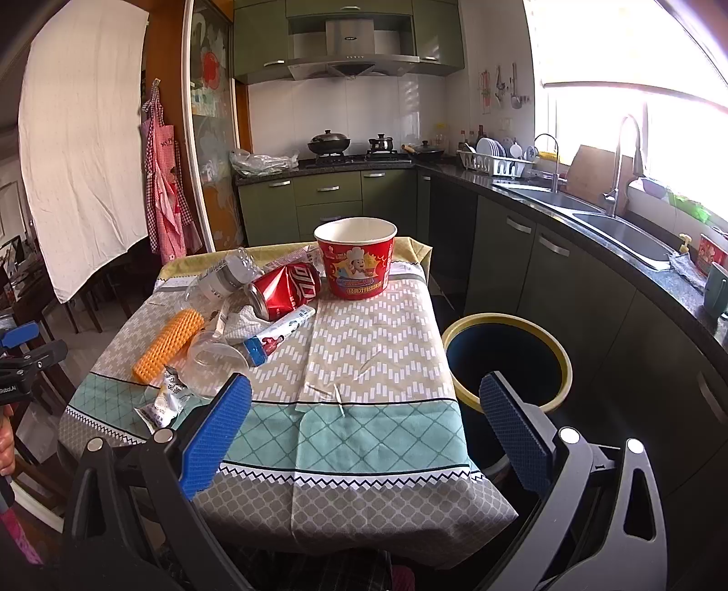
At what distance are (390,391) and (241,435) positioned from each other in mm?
175

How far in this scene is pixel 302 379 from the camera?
0.329m

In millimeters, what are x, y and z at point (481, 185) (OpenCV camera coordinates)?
(487, -470, 1009)

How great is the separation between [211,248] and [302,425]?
1.407 m

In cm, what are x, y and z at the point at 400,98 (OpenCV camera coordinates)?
(32.5, -172.4, 193.1)

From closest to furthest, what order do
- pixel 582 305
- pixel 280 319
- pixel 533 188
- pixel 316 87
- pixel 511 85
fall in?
1. pixel 280 319
2. pixel 582 305
3. pixel 533 188
4. pixel 511 85
5. pixel 316 87

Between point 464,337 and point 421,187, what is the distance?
153.8cm

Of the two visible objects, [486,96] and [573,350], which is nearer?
[573,350]

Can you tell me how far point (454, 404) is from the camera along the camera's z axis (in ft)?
0.935

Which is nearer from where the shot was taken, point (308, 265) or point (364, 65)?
point (308, 265)

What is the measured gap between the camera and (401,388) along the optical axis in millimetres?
311

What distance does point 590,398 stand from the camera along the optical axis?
1.708 ft

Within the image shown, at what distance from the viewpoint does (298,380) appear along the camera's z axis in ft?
1.071

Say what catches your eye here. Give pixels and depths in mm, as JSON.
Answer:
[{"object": "bin", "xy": [505, 359], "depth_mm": 490}, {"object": "wrapper", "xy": [166, 400], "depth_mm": 252}, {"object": "bucket", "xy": [356, 257], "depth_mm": 421}]

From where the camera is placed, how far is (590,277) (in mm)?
522

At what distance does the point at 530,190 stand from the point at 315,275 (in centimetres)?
108.3

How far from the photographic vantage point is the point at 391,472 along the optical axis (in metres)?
0.224

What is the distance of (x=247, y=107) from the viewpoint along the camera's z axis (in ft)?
5.950
